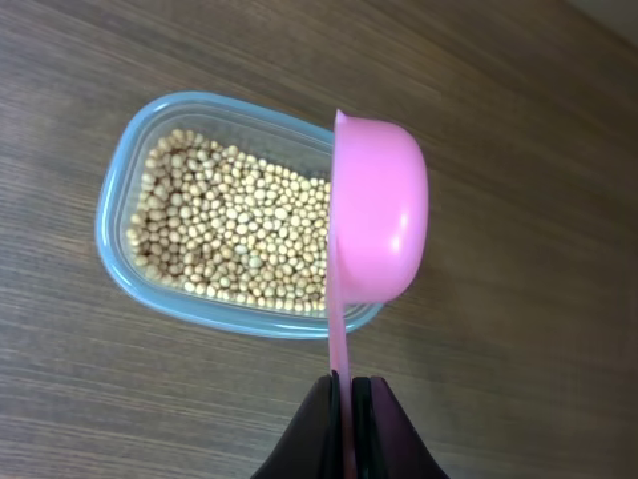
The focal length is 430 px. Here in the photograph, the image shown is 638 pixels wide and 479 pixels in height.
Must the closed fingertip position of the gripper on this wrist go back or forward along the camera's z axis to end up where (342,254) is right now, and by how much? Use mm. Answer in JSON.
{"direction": "forward", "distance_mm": 33}

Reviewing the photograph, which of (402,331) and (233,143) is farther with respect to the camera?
(402,331)

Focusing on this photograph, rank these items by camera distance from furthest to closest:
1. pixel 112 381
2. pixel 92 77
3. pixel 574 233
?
pixel 574 233
pixel 92 77
pixel 112 381

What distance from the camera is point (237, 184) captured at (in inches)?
10.63

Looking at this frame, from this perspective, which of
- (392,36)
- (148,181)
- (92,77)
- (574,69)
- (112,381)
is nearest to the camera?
(148,181)

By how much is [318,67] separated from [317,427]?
1.041 ft

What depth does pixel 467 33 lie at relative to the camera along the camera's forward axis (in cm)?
40.1

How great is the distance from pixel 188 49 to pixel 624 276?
0.47 m

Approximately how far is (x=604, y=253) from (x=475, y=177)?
177 mm

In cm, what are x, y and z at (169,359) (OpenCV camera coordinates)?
(-9.2, 7.5, 27.5)

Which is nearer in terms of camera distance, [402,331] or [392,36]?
[402,331]

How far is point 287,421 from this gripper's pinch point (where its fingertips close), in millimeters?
219

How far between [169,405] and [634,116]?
0.56m

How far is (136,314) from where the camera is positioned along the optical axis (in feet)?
0.89

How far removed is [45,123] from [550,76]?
0.45 m

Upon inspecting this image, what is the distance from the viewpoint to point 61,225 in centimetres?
26.5

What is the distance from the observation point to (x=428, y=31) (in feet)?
1.26

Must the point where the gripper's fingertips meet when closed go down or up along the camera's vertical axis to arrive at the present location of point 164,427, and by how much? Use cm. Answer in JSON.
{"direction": "down", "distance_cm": 8.0}

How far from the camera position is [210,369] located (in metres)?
0.28

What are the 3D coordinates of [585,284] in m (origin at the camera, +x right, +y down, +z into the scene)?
(0.267, 0.045, 0.410)

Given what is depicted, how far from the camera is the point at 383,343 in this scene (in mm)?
325

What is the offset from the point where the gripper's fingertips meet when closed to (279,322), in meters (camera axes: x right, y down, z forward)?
(-0.028, 0.010, 0.140)

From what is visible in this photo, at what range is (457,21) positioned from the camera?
39.9 cm

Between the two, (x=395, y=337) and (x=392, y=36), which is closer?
(x=395, y=337)

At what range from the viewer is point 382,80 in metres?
0.36

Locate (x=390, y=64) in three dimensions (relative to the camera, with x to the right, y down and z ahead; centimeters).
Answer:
(6.1, -14.9, 36.4)

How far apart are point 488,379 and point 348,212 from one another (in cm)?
29.3
